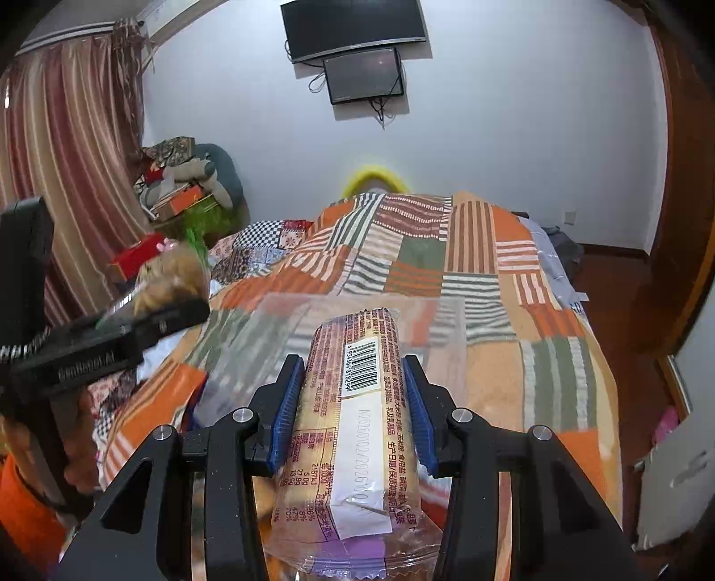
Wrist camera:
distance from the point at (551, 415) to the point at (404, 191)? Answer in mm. 1488 mm
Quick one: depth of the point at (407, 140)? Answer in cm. 132.7 cm
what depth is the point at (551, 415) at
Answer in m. 0.217 m
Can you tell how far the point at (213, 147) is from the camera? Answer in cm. 150.4 cm
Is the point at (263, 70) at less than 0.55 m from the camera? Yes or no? no
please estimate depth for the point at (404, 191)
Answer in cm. 150.5 cm
